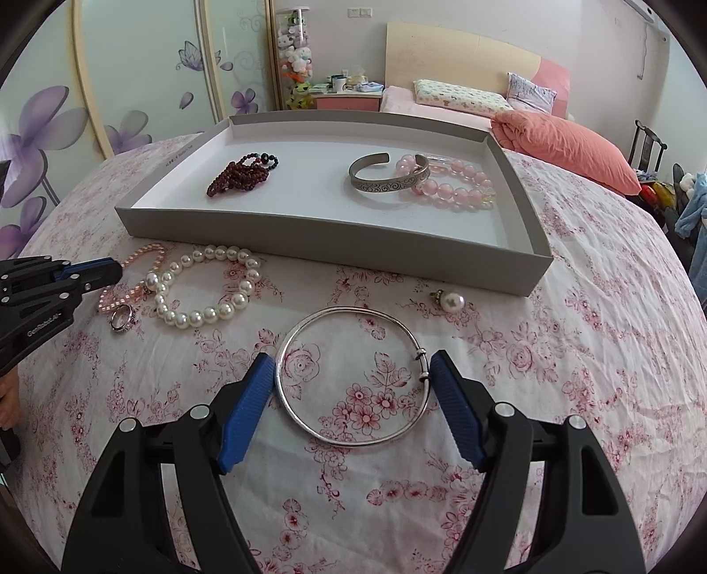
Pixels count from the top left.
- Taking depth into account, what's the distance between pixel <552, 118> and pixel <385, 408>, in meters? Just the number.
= 1.374
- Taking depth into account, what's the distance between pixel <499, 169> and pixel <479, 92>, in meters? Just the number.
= 1.822
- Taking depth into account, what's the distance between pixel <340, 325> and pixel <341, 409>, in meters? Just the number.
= 0.042
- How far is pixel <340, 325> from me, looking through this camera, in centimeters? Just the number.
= 13.5
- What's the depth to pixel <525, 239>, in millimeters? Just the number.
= 150
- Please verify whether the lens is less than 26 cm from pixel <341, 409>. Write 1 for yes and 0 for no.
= 1
